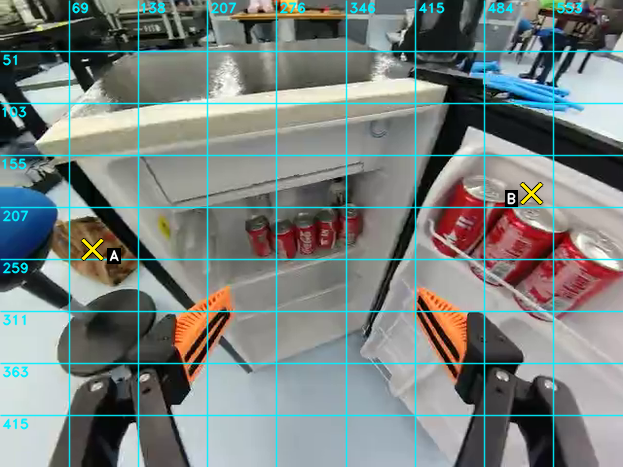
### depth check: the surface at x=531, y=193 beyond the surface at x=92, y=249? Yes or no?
No

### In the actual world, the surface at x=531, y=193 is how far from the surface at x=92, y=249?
1277 mm

